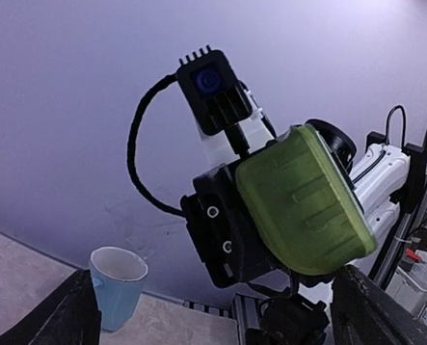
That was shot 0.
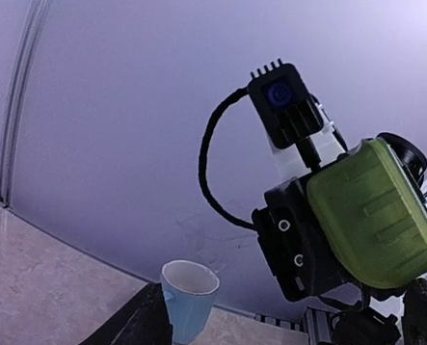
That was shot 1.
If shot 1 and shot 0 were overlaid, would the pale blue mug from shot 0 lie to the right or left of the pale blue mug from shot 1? left
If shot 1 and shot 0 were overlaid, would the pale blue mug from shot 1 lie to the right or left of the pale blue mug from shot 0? right
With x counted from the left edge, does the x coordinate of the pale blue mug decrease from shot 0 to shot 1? no
